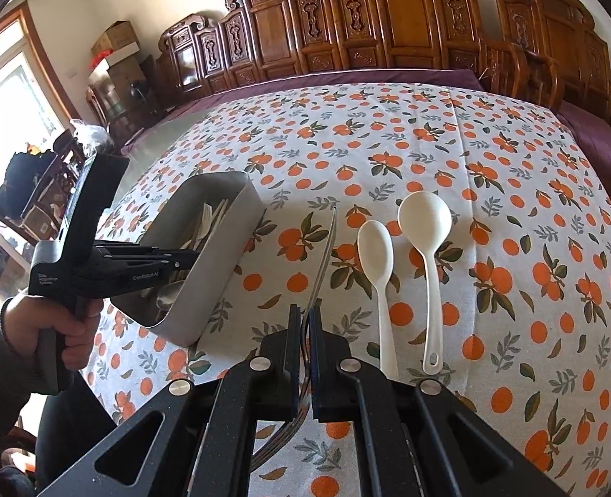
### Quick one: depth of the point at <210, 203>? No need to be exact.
36 cm

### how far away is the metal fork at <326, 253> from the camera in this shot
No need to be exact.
26 cm

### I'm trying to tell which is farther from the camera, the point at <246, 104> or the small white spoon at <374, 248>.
the point at <246, 104>

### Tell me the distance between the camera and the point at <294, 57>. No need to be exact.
109 cm

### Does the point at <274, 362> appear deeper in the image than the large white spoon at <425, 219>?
no

